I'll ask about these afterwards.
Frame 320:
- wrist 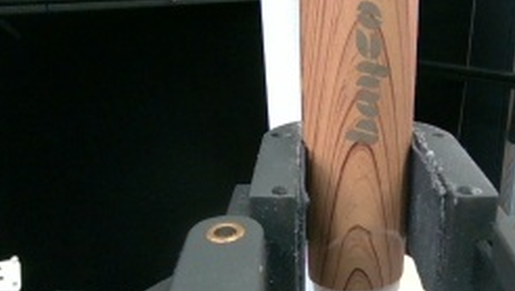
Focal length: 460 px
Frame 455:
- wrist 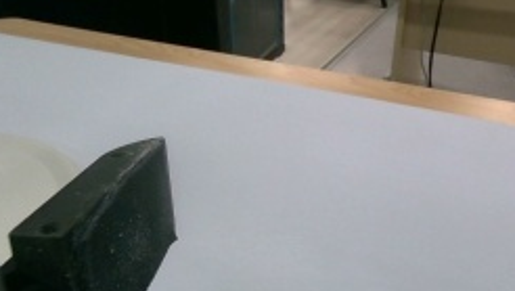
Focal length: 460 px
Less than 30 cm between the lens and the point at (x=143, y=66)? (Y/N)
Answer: N
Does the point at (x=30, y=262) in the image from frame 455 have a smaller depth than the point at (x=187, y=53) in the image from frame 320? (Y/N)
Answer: Y
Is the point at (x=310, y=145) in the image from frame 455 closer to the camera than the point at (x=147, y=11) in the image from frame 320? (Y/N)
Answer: Y
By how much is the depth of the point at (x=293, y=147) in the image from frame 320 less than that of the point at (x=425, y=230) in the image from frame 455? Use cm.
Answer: 15.6
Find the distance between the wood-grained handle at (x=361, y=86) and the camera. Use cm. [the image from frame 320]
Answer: 8.8
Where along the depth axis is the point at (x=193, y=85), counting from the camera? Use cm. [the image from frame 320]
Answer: 121.5
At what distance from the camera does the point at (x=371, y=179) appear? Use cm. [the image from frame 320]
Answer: 9.1
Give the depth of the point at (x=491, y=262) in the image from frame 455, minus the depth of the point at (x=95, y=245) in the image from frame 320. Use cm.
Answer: -95.9
